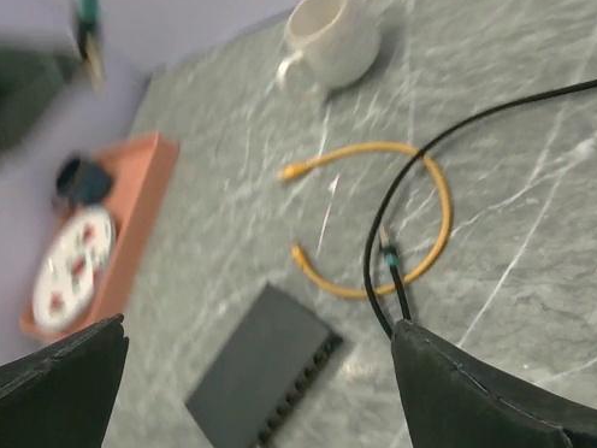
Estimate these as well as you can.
the dark mug depth (from camera): 0.77 m
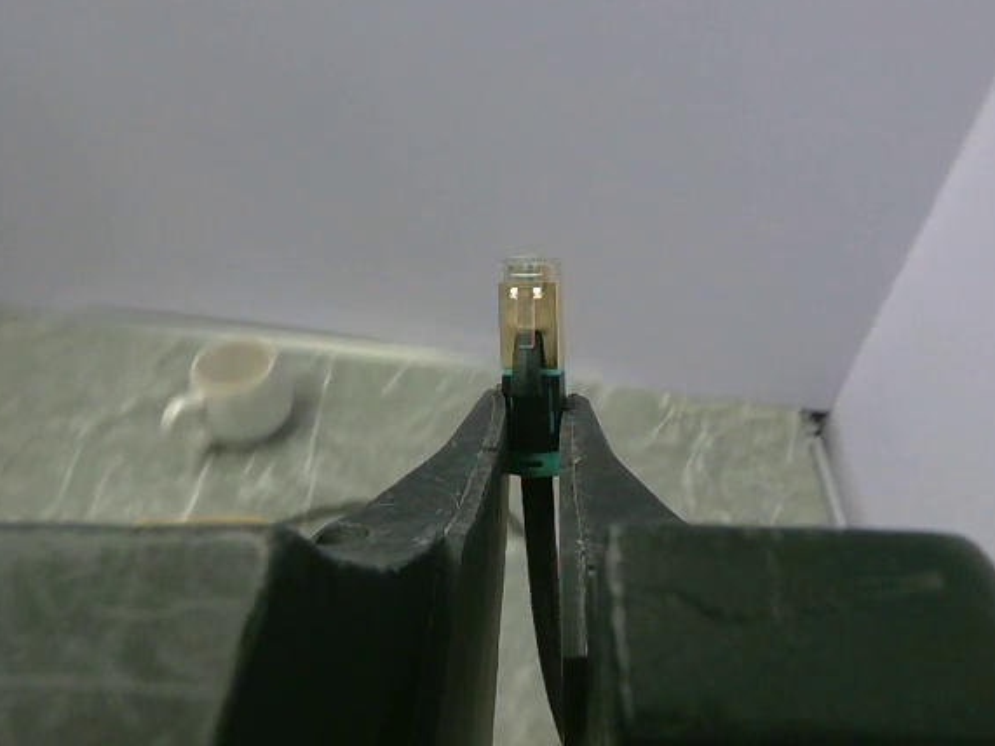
the white mug depth (from camera): 0.66 m
